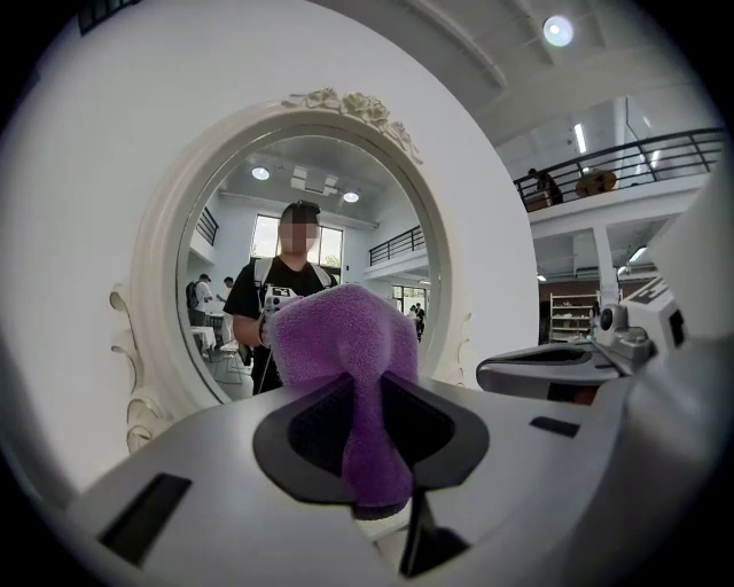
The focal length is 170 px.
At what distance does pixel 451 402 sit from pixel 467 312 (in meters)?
0.36

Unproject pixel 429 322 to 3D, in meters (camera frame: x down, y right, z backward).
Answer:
(0.071, 0.139, -0.359)

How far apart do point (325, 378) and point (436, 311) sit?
1.021 ft

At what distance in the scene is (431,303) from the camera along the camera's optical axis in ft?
1.21

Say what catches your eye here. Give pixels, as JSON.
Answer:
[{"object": "mirror glass", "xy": [218, 317]}]

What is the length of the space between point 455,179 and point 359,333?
505 mm

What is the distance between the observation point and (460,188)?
403 mm

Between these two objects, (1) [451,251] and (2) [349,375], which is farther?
(1) [451,251]

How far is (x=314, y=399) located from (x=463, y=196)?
54.5 cm

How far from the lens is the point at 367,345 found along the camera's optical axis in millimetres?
108

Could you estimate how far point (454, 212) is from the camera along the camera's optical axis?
14.36 inches

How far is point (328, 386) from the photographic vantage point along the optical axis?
0.09 meters

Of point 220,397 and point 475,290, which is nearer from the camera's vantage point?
point 220,397

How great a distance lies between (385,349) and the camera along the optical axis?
0.11 metres

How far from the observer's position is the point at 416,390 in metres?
0.08

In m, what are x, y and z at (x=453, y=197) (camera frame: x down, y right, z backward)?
(-0.229, 0.218, -0.371)

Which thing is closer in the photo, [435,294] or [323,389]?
[323,389]

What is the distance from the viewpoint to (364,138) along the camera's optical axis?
0.29 m
